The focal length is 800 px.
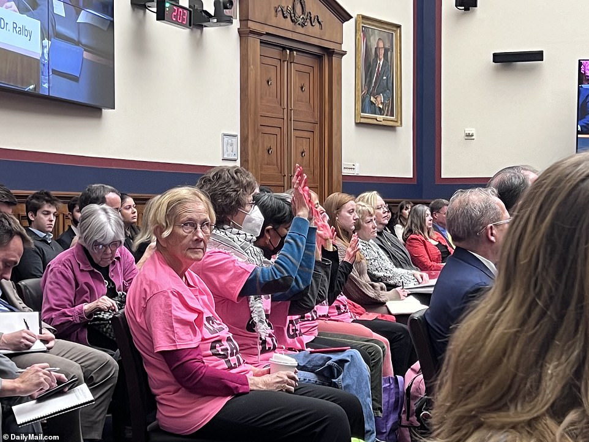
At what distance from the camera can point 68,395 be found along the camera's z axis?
2832 mm

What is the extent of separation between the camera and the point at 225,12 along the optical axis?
790 cm

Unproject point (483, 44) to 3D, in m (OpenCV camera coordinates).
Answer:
(2.73, -2.56, 11.53)

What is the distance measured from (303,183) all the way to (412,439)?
1.30 m

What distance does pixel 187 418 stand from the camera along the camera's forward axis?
2674 mm

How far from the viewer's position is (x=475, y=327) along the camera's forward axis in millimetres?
1050

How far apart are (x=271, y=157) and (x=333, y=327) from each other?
14.7ft

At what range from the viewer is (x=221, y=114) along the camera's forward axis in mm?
8281

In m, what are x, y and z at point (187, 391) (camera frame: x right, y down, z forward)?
(-0.37, 0.58, 2.71)

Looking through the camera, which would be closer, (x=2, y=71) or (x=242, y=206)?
(x=242, y=206)

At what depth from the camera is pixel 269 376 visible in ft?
9.43

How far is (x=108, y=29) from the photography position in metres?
6.79

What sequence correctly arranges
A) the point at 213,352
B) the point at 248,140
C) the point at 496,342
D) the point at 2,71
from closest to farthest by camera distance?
the point at 496,342
the point at 213,352
the point at 2,71
the point at 248,140

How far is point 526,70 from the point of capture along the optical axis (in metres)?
11.4

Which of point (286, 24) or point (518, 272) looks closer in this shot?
point (518, 272)

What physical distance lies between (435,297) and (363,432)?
72 cm

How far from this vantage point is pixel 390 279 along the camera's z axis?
19.4ft

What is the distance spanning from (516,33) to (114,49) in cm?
665

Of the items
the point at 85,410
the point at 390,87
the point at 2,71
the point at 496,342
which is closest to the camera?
the point at 496,342

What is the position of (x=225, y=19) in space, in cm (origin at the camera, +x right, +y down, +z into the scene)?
(-68, -197, 782)

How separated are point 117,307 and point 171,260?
1027 mm

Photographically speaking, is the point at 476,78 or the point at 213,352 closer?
the point at 213,352

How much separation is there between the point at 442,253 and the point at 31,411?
5.64 meters
